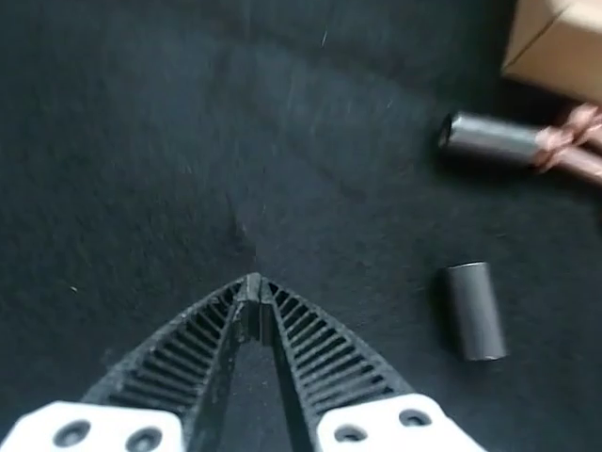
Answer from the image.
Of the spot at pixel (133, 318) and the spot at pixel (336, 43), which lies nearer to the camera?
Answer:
The spot at pixel (133, 318).
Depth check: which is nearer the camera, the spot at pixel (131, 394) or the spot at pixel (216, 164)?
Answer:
The spot at pixel (131, 394).
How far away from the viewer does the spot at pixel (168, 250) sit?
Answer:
About 15.9 cm.
